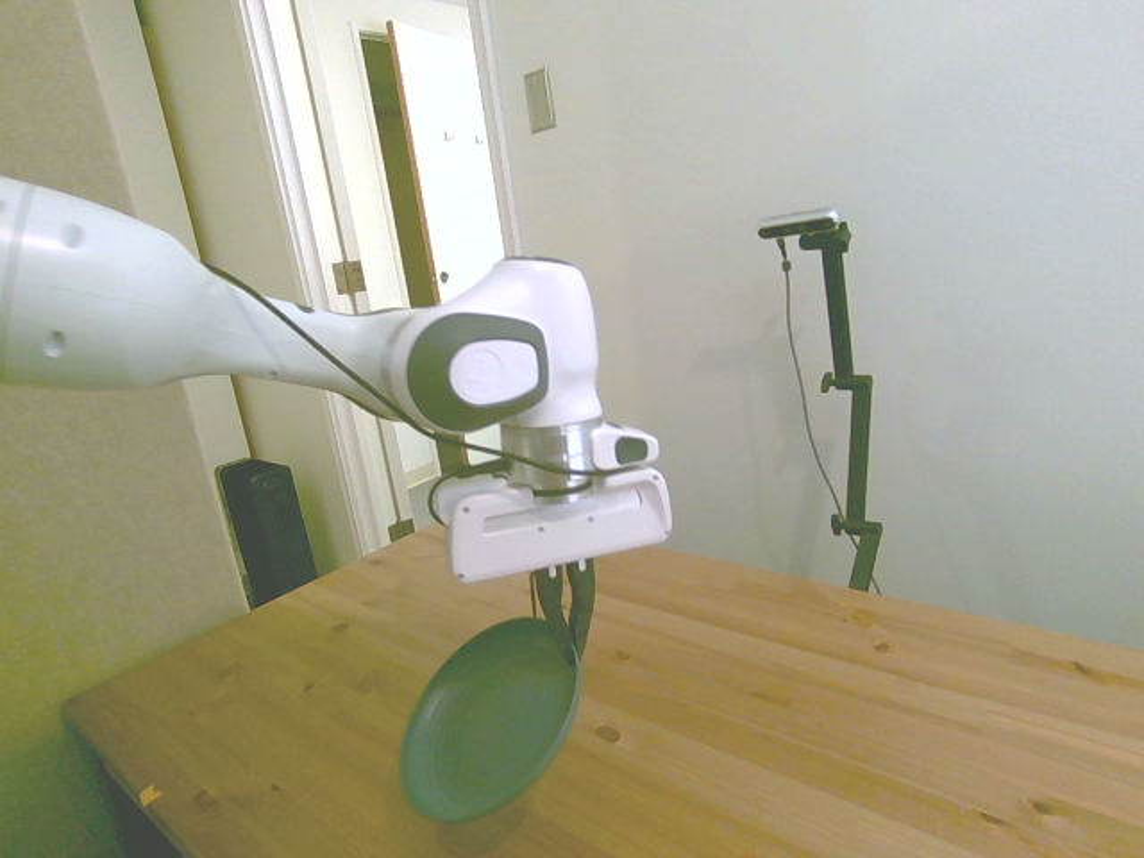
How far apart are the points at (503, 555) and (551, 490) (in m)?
0.067
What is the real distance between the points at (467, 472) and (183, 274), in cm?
25.2
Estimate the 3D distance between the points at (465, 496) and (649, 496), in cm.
16.4
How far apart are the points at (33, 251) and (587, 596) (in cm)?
45.8
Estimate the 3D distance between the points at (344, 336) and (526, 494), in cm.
19.5
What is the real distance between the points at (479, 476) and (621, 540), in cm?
13.7
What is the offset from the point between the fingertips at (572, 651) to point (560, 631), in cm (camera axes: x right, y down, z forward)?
-1.1, -2.3, -1.9
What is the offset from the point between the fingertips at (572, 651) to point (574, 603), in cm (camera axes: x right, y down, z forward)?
0.2, -4.9, -1.9
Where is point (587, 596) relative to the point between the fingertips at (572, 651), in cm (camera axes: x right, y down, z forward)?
1.3, -5.4, -1.6
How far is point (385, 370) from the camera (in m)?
0.526
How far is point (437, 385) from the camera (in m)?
0.484
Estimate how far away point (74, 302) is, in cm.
35.7
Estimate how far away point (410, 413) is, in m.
0.518
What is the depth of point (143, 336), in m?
0.383
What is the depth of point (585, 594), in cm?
61.9
